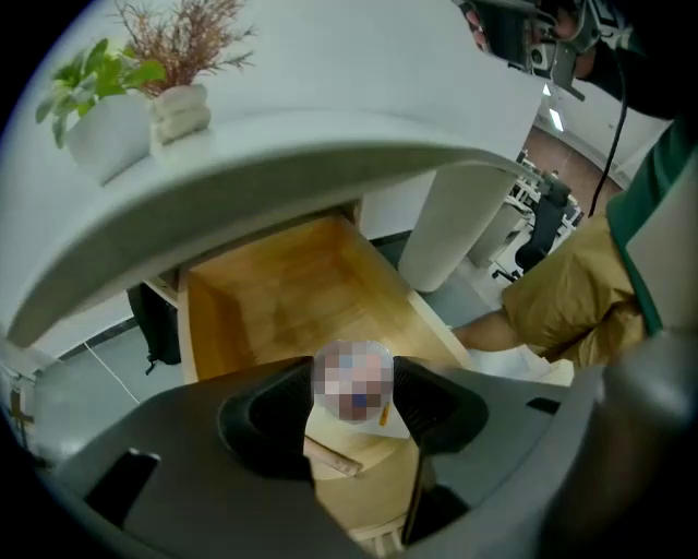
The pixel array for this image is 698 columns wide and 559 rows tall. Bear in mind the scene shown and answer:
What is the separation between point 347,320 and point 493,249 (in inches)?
69.45

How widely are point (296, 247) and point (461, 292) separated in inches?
45.28

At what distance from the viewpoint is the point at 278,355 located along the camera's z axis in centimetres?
20.0

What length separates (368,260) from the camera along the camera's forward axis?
0.196 m

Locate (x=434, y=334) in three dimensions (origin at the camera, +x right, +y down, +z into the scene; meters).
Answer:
(0.079, 0.055, 0.144)

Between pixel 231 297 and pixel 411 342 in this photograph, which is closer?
pixel 411 342

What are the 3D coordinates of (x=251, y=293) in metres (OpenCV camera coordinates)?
(-0.160, 0.025, 0.238)

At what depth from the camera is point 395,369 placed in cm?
9.5

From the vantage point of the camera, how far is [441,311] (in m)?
0.887

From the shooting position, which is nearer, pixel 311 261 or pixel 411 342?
pixel 411 342

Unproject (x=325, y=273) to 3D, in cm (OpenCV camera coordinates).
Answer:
(-4.5, -0.7, 28.0)

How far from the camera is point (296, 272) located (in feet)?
0.874

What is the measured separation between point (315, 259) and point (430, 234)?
56.0cm

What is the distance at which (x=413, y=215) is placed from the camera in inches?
44.57

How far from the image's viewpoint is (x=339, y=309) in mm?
249

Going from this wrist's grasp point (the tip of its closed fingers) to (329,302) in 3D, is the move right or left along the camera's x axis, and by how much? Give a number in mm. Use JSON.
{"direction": "left", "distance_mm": 42}

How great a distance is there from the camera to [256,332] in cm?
21.3

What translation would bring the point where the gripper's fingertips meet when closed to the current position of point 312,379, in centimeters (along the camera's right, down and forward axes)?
(-3.3, 1.0, -1.7)

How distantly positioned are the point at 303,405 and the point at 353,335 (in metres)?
0.155

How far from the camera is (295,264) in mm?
255

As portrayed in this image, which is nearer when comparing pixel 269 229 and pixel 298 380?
pixel 298 380

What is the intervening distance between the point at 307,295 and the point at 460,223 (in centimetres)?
60.2

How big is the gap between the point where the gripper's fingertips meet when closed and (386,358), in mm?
19

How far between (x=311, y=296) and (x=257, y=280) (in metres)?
0.086

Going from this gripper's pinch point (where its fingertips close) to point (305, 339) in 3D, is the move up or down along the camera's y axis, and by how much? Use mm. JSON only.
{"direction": "down", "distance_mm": 32}

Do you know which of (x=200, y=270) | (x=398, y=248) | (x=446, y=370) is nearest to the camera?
(x=446, y=370)

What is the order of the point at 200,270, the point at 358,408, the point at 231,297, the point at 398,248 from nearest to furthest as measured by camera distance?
the point at 358,408
the point at 200,270
the point at 231,297
the point at 398,248
